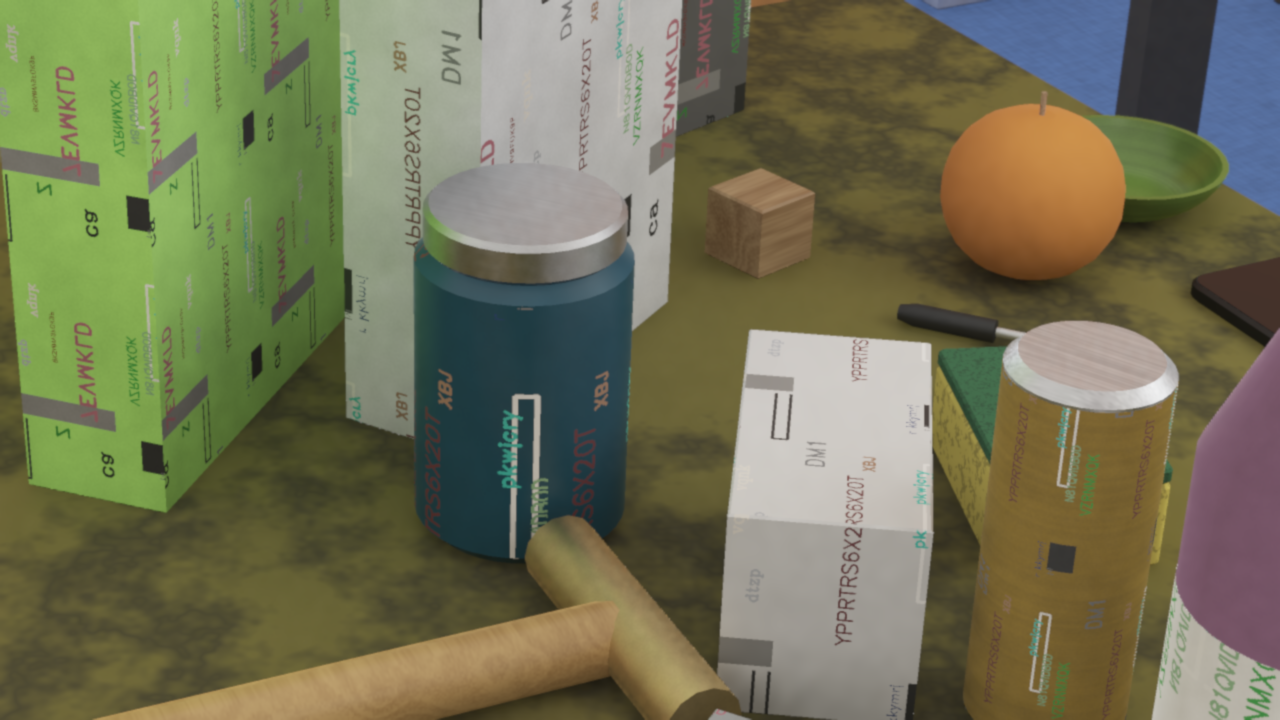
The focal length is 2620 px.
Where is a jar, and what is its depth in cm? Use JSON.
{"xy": [521, 356], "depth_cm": 88.1}
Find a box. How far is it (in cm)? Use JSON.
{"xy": [829, 528], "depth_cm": 81.8}
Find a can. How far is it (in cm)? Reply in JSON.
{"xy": [1068, 523], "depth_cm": 79.4}
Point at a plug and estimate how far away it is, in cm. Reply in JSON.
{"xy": [954, 323], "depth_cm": 108.6}
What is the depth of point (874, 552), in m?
0.820
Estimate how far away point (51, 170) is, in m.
0.894
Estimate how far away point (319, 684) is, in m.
0.817
